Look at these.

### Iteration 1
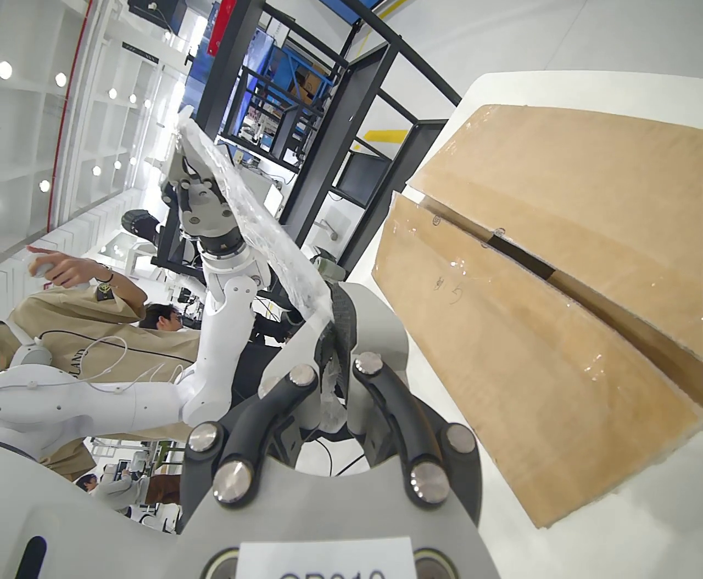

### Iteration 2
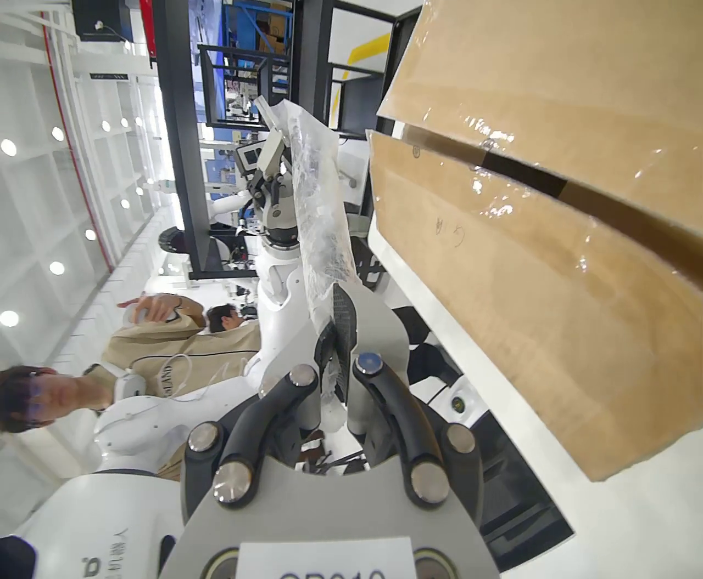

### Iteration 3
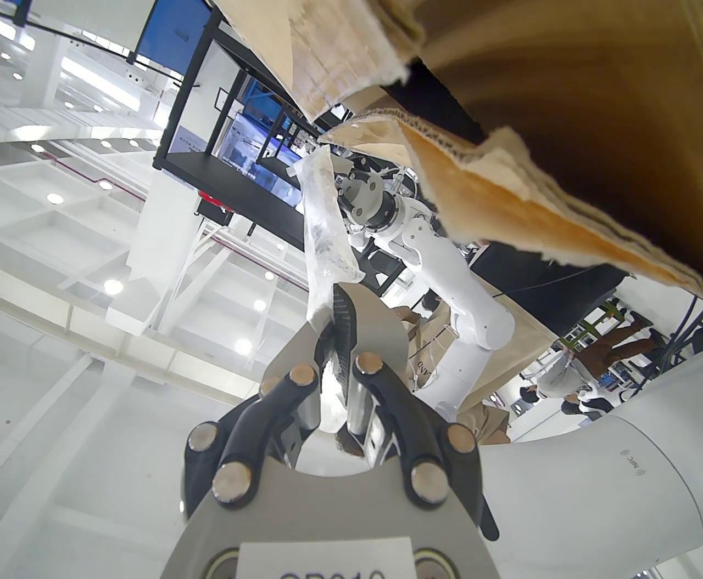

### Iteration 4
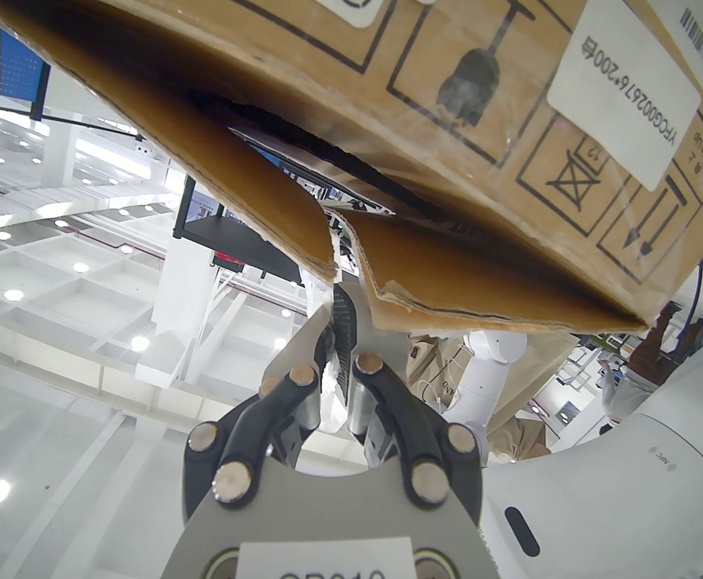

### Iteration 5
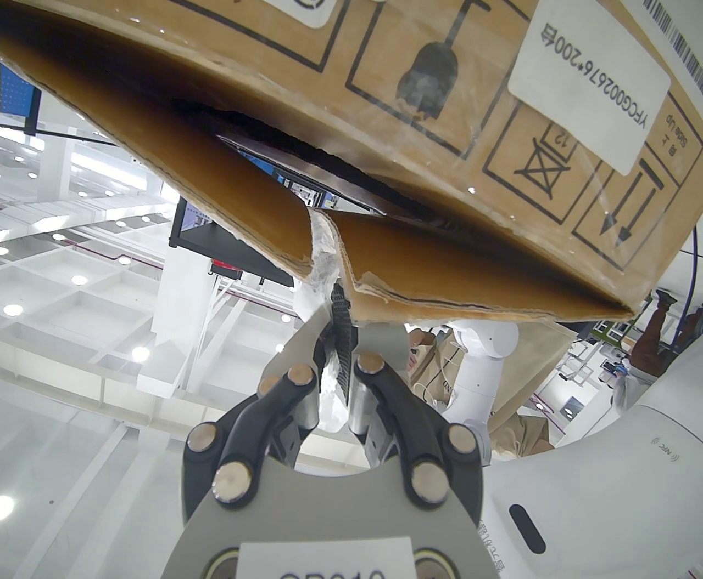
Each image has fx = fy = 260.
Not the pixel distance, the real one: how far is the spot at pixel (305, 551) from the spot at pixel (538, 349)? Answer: 92.0 centimeters.
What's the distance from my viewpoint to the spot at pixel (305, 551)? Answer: 6.1 centimeters.
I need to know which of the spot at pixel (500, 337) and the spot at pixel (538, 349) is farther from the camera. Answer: The spot at pixel (538, 349).
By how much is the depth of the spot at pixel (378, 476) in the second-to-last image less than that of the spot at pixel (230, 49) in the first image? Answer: 47.2 centimeters.
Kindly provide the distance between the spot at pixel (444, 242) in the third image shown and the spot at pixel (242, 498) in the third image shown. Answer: 49.8 centimeters.
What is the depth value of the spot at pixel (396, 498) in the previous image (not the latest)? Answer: 6.4 centimeters.
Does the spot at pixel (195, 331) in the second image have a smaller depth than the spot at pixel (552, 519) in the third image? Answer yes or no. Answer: No.
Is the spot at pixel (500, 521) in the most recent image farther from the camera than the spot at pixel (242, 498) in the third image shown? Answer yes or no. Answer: Yes.
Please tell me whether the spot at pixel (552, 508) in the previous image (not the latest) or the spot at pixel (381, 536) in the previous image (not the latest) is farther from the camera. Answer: The spot at pixel (552, 508) in the previous image (not the latest).
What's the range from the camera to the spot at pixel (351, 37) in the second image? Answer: 192.7 centimeters.
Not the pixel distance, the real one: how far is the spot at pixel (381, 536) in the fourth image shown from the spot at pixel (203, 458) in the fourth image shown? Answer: 4.9 centimeters.
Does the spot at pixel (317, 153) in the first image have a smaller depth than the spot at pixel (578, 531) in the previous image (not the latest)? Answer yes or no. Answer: No.
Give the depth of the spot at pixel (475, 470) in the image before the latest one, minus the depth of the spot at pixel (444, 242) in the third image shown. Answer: -42.0 centimeters.
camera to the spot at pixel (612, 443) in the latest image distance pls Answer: 36.8 centimeters.
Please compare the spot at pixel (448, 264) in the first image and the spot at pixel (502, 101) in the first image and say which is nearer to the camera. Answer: The spot at pixel (448, 264) in the first image.
